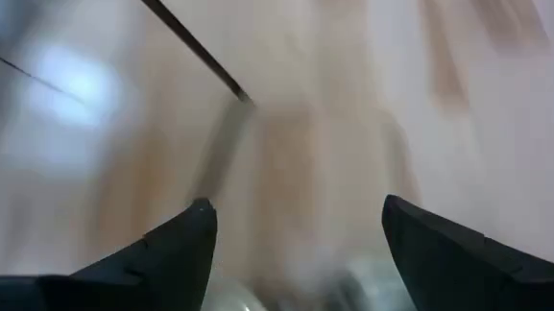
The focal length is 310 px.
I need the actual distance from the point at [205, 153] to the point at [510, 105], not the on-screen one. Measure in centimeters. 19.1 centimeters
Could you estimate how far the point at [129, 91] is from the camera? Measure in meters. 0.306 meters
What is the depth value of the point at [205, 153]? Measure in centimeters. 23.6 centimeters
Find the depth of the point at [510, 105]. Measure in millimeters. 160 millimeters
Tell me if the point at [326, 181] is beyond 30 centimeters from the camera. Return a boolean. false
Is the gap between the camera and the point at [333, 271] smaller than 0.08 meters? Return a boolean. false
